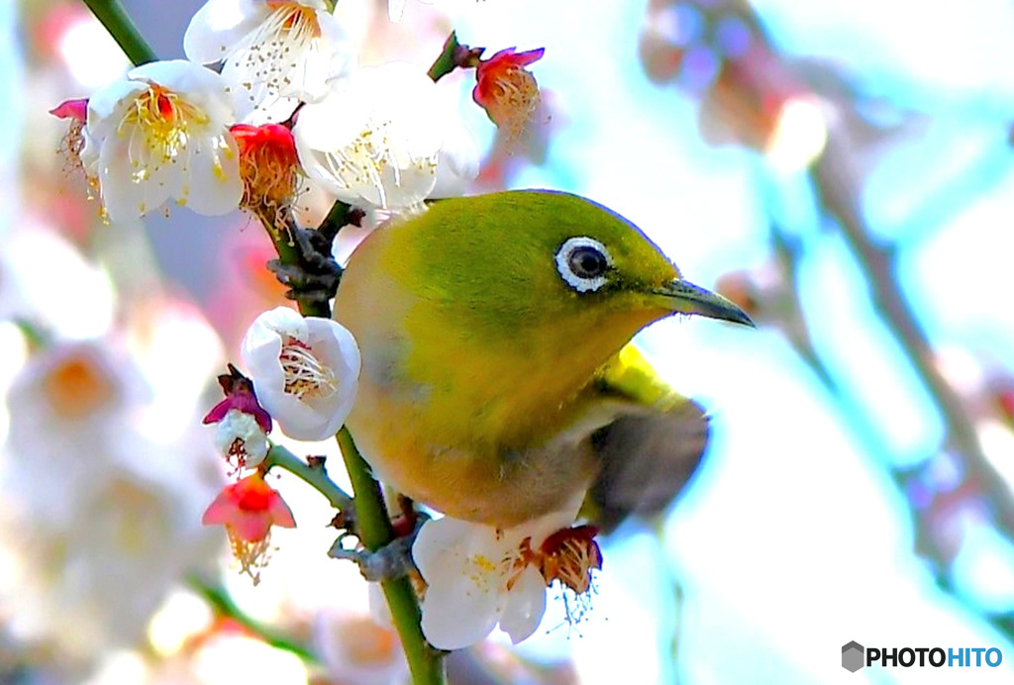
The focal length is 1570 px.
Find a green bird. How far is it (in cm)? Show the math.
Position in the image: (520, 360)
Endpoints: (347, 269), (700, 455)
Apparent span = √((700 − 347)² + (455 − 269)²) = 399 px
True span ≈ 6.0 cm
Depth = focal length × true span / apparent span = 1570 × 6.0 / 399 = 23.6 cm
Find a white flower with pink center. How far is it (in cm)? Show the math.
Position in the image: (164, 141)
Endpoints: (85, 137), (236, 145)
Apparent span = √((236 − 85)² + (145 − 137)²) = 151 px
True span ≈ 1.9 cm
Depth = focal length × true span / apparent span = 1570 × 1.9 / 151 = 19.8 cm
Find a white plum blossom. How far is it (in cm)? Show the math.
Position in the image: (386, 141)
Endpoints: (293, 131), (475, 148)
Apparent span = √((475 − 293)² + (148 − 131)²) = 183 px
True span ≈ 2.4 cm
Depth = focal length × true span / apparent span = 1570 × 2.4 / 183 = 20.6 cm
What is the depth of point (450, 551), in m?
0.225
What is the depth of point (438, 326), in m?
0.236
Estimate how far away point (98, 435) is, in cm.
30.0
